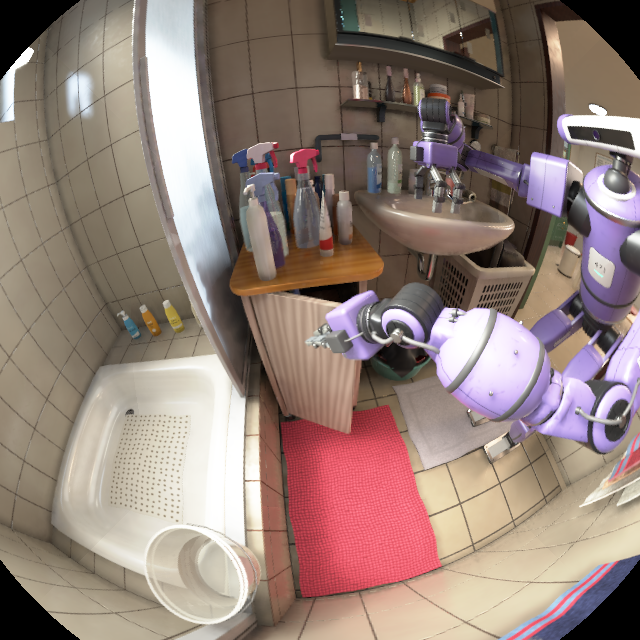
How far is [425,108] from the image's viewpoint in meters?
0.348

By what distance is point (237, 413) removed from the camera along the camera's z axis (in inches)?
27.95

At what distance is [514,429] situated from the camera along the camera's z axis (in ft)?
2.079

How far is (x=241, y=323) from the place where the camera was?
88.8cm

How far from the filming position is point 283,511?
701 mm

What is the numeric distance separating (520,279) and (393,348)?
715 millimetres

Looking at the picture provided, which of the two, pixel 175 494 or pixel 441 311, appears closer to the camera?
pixel 441 311

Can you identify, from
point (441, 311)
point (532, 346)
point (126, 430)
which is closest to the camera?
point (532, 346)

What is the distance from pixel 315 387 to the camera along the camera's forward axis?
75.5 centimetres

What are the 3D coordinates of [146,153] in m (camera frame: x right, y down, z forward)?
(-0.308, -0.295, 0.275)

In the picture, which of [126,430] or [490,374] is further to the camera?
[126,430]

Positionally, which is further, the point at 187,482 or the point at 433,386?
the point at 433,386

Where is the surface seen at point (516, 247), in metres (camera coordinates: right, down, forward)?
(0.967, -0.357, 0.871)

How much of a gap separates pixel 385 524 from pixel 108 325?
1.658m

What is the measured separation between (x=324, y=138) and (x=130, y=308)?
1.257 m

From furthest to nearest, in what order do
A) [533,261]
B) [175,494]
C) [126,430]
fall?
[533,261], [126,430], [175,494]

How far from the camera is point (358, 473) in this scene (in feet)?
2.711

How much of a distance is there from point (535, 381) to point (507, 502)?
1.008m

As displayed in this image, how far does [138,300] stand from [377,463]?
54.89 inches

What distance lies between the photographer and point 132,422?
80.4 centimetres

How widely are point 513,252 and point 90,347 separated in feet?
6.893

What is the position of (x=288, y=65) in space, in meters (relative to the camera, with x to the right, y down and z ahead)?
(-0.111, -0.898, 0.502)

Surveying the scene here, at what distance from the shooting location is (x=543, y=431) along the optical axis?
0.175m
